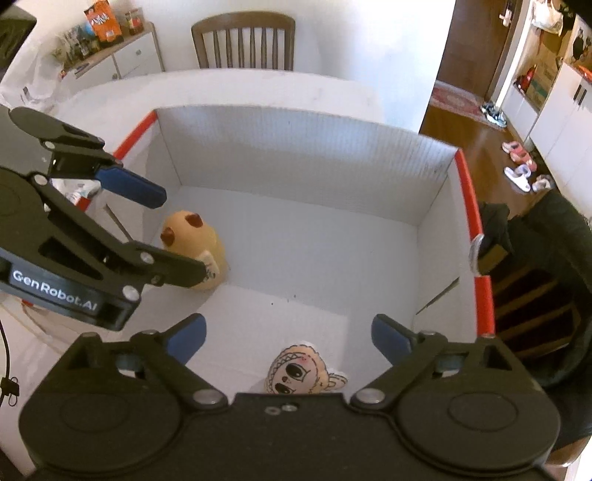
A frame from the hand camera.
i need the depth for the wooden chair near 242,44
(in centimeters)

93.0 cm

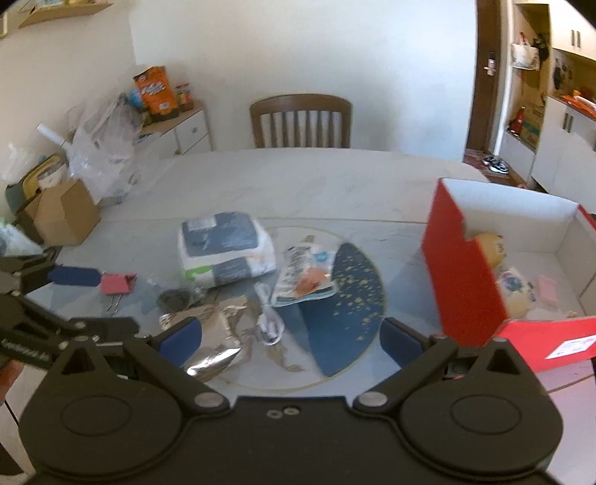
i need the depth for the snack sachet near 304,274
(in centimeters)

32.1 cm

